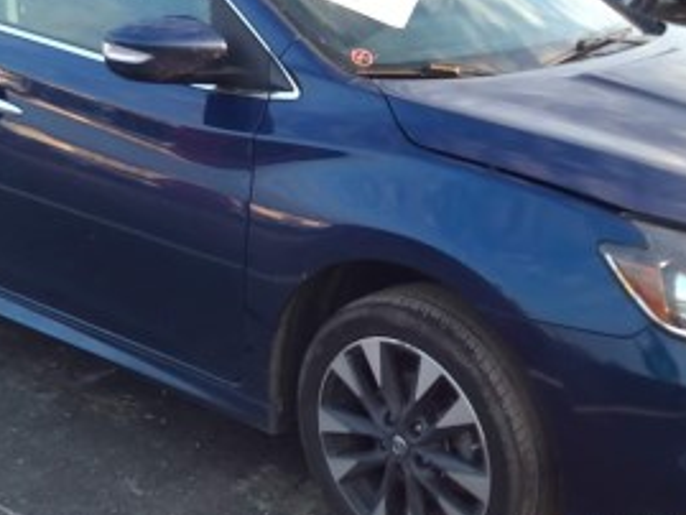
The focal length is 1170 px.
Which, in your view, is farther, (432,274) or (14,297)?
(14,297)

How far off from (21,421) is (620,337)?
203 centimetres

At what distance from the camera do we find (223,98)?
9.67 feet

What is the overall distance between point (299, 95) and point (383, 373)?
0.70 metres

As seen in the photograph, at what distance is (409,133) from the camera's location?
2675 mm

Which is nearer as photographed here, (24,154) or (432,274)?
(432,274)

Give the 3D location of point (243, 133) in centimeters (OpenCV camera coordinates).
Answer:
(-25, -31, 290)

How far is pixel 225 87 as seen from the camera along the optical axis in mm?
2942

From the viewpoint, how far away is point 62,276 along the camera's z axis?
135 inches

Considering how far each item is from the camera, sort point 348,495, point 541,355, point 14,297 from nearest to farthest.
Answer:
point 541,355 → point 348,495 → point 14,297

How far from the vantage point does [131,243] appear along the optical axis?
10.4ft

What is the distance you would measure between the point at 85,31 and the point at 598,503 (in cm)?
188

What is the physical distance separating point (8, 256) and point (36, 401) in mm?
499

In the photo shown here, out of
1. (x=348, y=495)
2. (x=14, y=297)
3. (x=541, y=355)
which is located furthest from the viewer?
(x=14, y=297)

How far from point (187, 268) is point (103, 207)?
0.32 m

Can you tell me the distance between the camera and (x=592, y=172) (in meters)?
2.49

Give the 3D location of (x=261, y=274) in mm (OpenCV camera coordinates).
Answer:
(-201, 40, 2901)

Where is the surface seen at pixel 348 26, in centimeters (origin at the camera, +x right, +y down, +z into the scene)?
(1, -60, 303)

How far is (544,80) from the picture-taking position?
2999 millimetres

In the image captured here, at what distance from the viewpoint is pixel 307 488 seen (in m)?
3.23

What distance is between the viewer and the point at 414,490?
2.76 meters

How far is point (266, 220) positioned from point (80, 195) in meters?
0.67

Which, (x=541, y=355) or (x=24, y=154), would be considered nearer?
(x=541, y=355)
